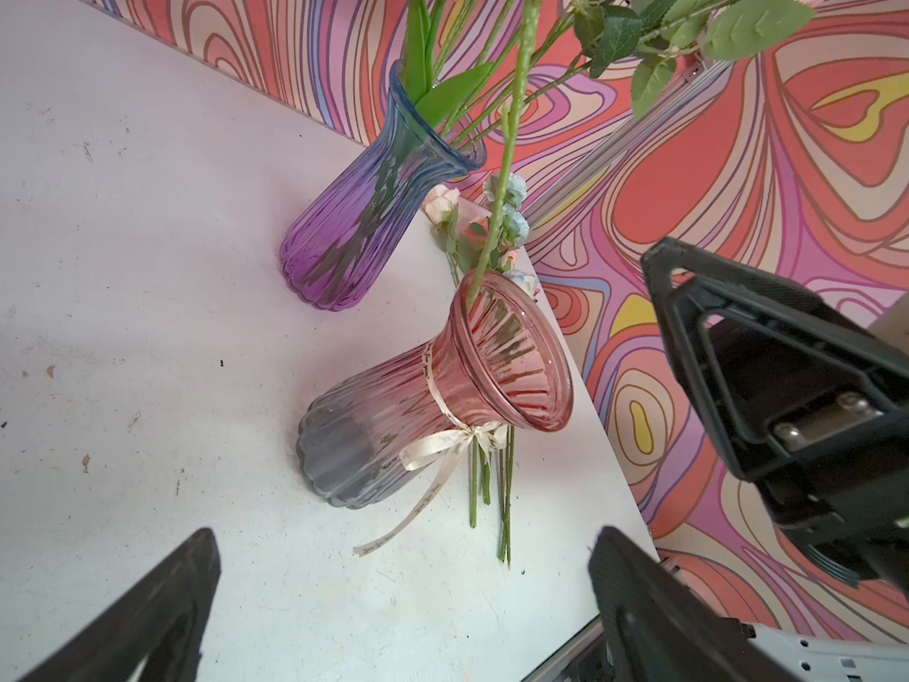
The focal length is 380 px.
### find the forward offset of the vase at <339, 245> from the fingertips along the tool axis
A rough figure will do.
Estimated 30 centimeters.

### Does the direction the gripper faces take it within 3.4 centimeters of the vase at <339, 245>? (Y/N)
N

